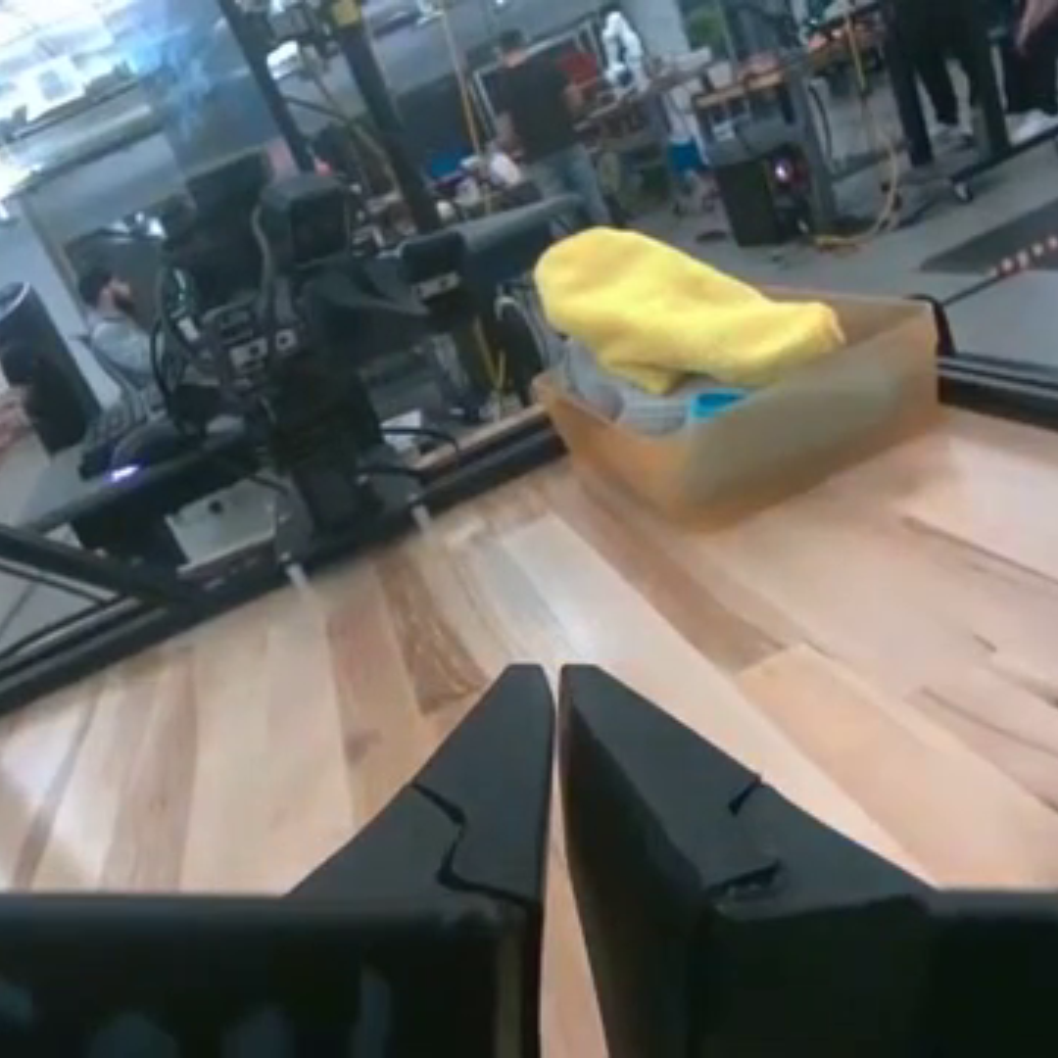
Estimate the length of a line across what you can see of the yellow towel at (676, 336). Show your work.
Actual span ≈ 8.9 cm
Endpoints: (656, 391), (704, 264)
Span in the image = √((704 − 656)² + (391 − 264)²) = 136 px
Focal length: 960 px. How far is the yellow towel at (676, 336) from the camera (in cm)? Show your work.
Depth = focal length × actual span ÷ span in the image = 960 × 8.9 ÷ 136 = 62.8 cm
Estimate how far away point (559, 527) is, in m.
0.641
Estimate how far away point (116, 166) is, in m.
4.215
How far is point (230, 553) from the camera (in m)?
0.803
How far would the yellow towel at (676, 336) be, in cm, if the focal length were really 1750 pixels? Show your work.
Depth = focal length × actual span ÷ span in the image = 1750 × 8.9 ÷ 136 = 114.5 cm
